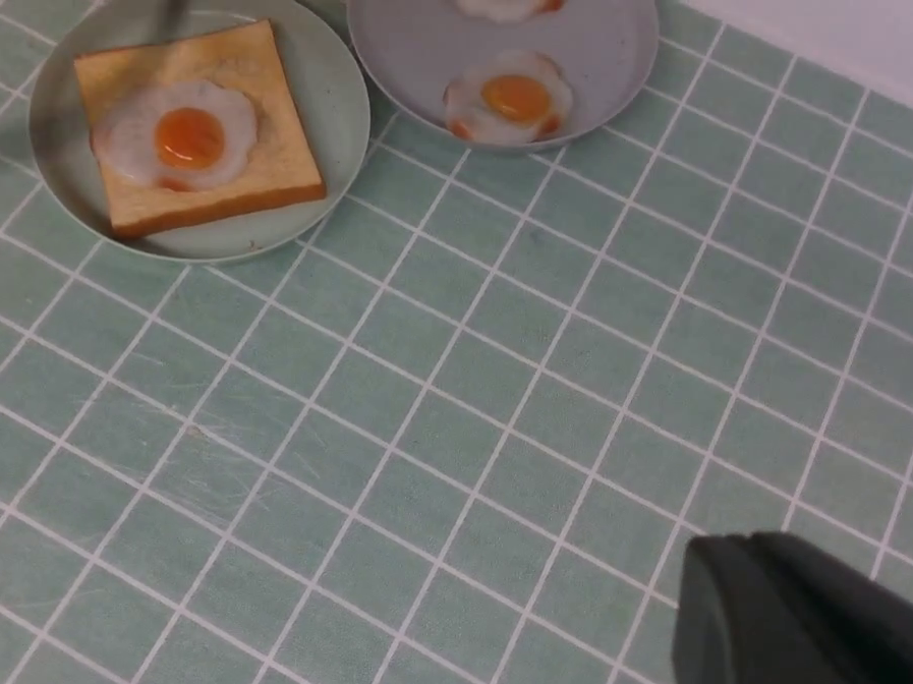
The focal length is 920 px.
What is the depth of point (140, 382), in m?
0.484
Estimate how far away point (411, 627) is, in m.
0.445
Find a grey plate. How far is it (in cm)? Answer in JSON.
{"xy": [327, 82], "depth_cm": 54.7}
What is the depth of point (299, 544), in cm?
45.7
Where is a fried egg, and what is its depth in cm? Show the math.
Location: (173, 138)
Opposite edges: (92, 135), (257, 135)
Apparent size = 257 - 92 = 165 px
Physical size ≈ 9.0 cm
Distance from the camera = focal length · physical size / apparent size = 920 · 9.0 / 165 = 50.2 cm
